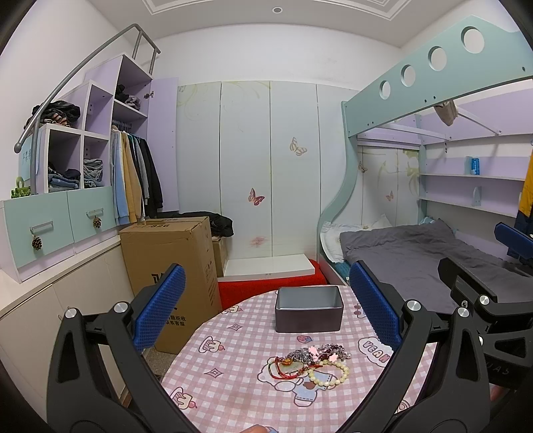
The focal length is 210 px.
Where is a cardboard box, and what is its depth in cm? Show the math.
Position in the image: (219, 242)
Edge pixels: (218, 236), (223, 276)
Size in the image = √((223 - 218)² + (276 - 236)²) = 40 px
Actual size ≈ 26.8 cm
Depth = focal length × actual size / size in the image = 210 × 26.8 / 40 = 140.7 cm
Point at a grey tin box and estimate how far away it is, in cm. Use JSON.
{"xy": [313, 308], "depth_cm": 36.3}
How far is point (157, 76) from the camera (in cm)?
136.5
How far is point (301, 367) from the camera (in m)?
0.272
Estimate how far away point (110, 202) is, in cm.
89.4
